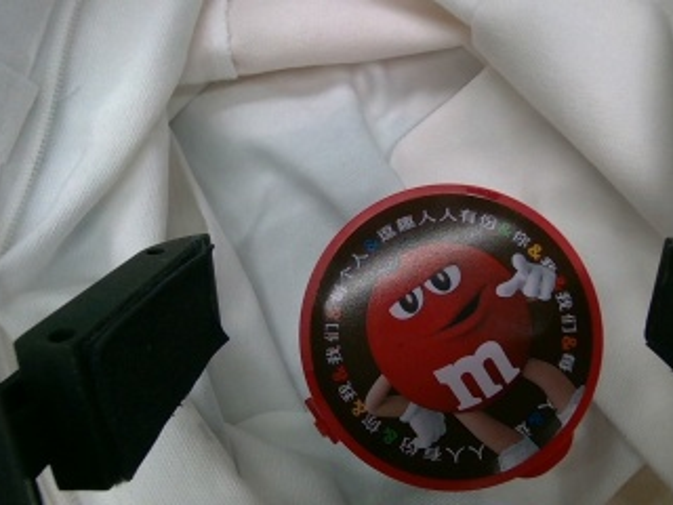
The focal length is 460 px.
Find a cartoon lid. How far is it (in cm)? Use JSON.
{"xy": [453, 333], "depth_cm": 9.3}
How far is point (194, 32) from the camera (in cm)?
15.8
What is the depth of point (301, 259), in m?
0.181
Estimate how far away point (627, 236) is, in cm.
16.7
